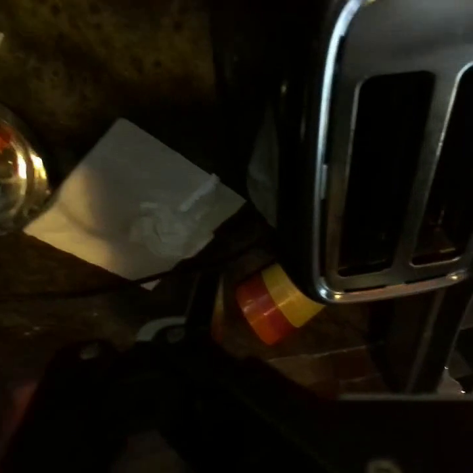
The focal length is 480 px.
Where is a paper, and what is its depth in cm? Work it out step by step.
Location: (117, 198)
Opposite edges: (76, 167), (186, 258)
Span in the image = sqrt((186 - 76)^2 + (258 - 167)^2) = 143 px
Physical span ≈ 13.5 cm
Depth = focal length * physical span / span in the image = 480 * 13.5 / 143 = 45.3 cm
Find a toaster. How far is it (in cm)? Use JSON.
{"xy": [427, 165], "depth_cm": 26.0}
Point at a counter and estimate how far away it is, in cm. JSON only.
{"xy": [110, 62], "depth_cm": 36.5}
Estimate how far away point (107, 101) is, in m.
0.385
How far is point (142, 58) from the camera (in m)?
0.367
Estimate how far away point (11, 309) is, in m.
0.528
